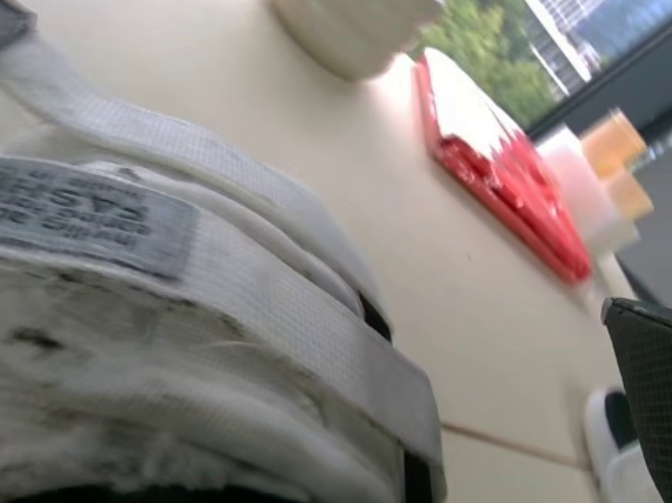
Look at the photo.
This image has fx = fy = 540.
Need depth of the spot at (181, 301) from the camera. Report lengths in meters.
The depth is 0.065 meters.
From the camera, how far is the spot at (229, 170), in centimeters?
It's 9.3 centimeters away.
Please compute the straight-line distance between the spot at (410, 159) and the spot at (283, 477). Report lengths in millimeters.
About 332 millimeters, straight-line.
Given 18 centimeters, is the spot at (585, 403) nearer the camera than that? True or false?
false
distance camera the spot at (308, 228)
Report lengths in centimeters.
Roughly 9.4 centimeters.
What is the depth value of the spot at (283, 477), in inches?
The spot at (283, 477) sits about 2.7 inches away.
